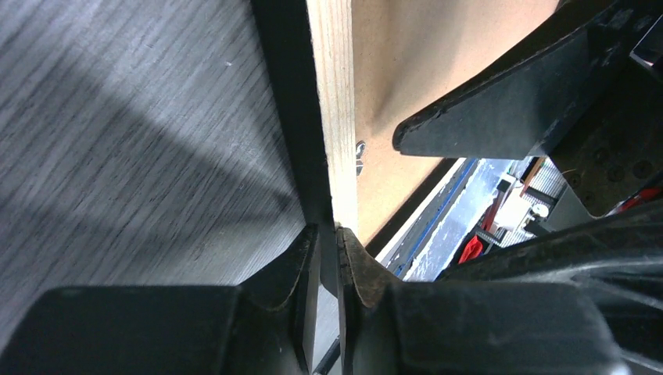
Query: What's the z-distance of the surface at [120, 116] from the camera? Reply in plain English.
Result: Roughly 7.3 cm from the viewpoint.
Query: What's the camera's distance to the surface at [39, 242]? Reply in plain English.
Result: 7.3 cm.
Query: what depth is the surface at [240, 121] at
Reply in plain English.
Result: It's 10.1 cm away.
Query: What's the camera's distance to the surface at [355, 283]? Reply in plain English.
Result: 8.1 cm or so.
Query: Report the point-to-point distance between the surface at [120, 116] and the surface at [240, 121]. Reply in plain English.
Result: ~3.4 cm
